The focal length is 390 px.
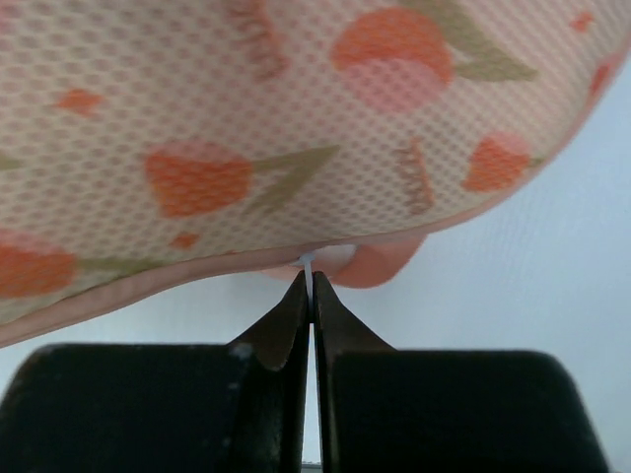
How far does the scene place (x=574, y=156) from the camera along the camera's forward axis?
6.21 inches

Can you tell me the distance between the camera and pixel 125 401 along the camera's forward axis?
31mm

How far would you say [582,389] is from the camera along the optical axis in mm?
207

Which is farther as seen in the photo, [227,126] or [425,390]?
[227,126]

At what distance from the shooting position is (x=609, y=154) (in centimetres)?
15.9

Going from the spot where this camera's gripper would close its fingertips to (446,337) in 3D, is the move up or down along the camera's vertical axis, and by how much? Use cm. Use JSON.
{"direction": "down", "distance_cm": 3.1}

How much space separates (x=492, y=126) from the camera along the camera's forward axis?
0.422 feet

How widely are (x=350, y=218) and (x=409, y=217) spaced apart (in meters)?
0.023

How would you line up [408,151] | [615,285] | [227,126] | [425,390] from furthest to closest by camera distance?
[615,285], [408,151], [227,126], [425,390]

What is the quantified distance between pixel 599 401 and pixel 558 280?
8.9 centimetres

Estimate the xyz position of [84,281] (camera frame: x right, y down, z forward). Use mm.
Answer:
(-68, 13, 112)

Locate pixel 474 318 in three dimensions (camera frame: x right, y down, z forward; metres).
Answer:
(0.075, 0.039, 0.183)

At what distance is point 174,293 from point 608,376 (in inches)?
8.95

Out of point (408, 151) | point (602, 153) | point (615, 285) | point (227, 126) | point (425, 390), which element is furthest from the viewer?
point (615, 285)

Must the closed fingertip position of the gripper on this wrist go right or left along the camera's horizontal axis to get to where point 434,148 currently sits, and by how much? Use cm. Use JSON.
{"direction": "right", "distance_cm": 4.1}

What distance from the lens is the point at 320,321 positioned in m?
0.097

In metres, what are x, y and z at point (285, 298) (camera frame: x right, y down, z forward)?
(-0.009, 0.019, 0.116)

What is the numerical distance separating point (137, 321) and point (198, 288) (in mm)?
32

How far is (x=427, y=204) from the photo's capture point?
13.9 cm

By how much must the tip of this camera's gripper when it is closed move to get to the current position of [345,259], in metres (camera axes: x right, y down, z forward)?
(0.015, -0.008, 0.014)

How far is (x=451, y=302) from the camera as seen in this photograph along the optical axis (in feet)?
0.585

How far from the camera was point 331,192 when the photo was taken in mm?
126

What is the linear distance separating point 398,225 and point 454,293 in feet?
0.186

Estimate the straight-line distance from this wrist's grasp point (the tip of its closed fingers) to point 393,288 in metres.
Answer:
0.044

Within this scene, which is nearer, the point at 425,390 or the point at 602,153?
the point at 425,390

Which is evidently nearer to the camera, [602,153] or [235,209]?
[235,209]

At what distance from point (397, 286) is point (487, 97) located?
3.37 inches
